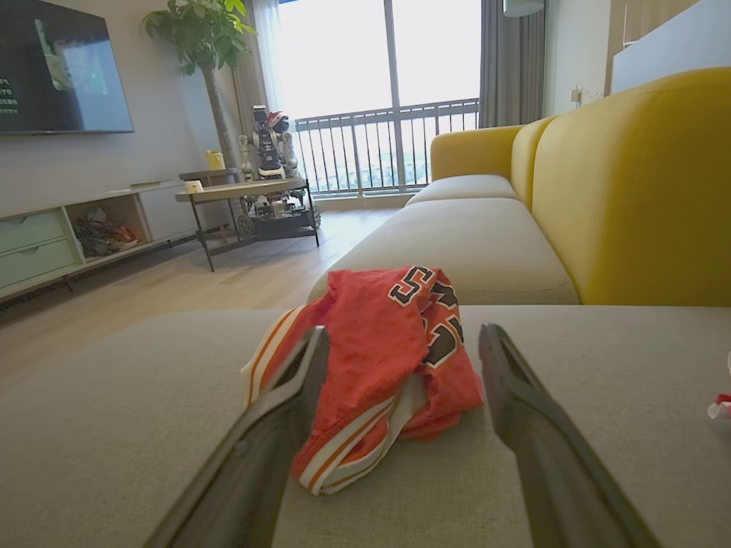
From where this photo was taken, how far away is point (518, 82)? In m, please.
It's about 3.054 meters away.

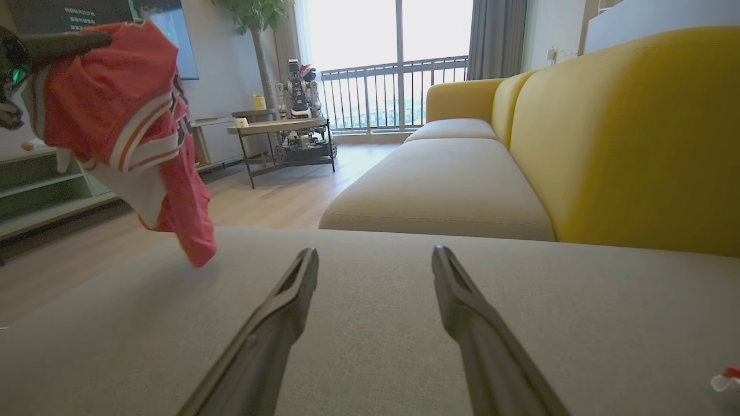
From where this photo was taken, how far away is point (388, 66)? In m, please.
It's about 3.456 meters away.

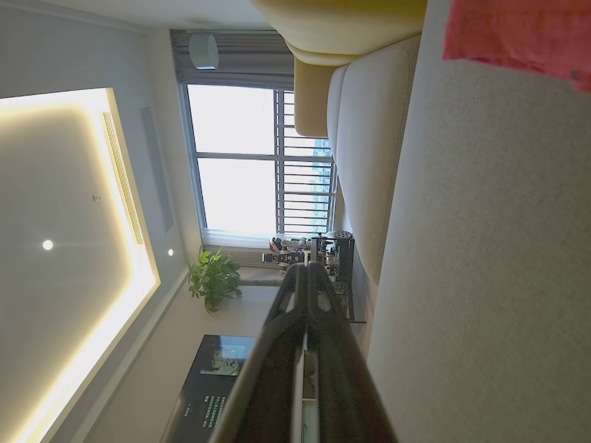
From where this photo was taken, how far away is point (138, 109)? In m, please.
It's about 3.118 meters away.

